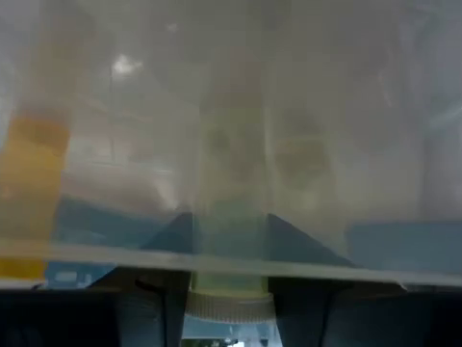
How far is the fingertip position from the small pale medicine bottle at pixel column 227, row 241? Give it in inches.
The small pale medicine bottle at pixel column 227, row 241 is 0.5 inches away.
